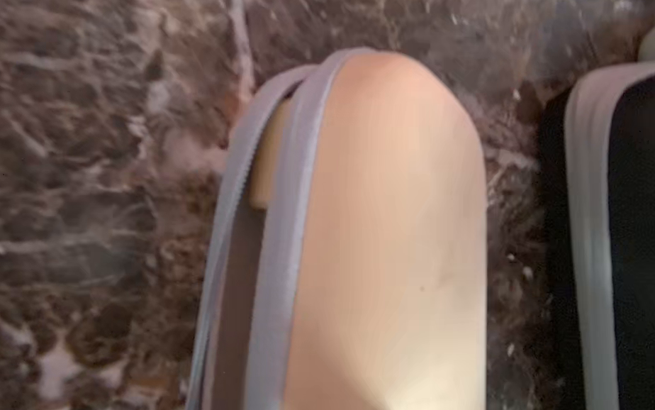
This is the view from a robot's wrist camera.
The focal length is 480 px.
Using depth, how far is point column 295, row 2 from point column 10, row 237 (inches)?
3.5
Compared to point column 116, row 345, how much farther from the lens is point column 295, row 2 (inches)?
0.8
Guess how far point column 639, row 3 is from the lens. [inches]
9.0
